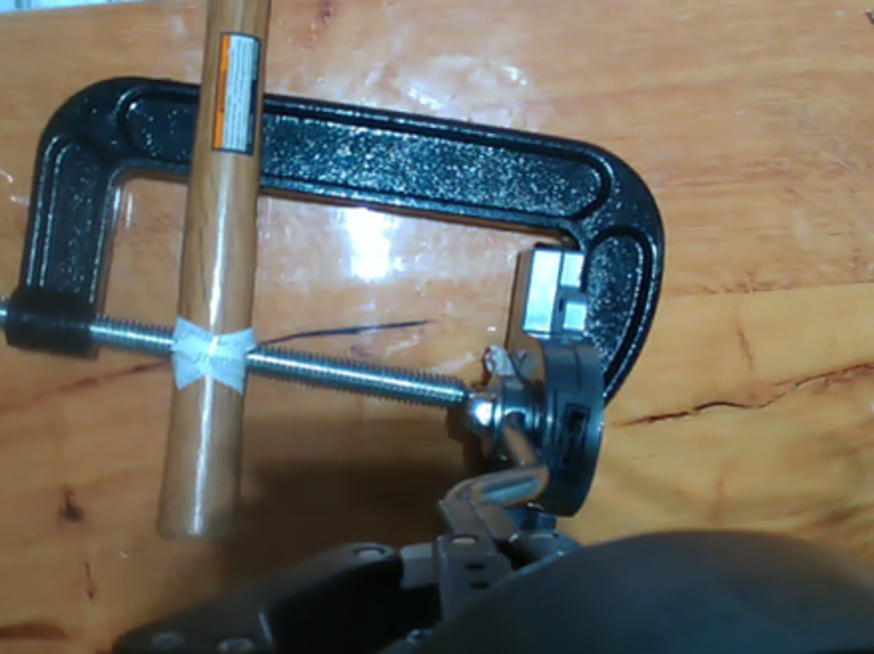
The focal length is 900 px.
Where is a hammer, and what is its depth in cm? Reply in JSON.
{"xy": [220, 234], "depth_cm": 39.3}
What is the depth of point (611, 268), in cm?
42.1
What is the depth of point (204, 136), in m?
0.397
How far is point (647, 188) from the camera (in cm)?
42.1
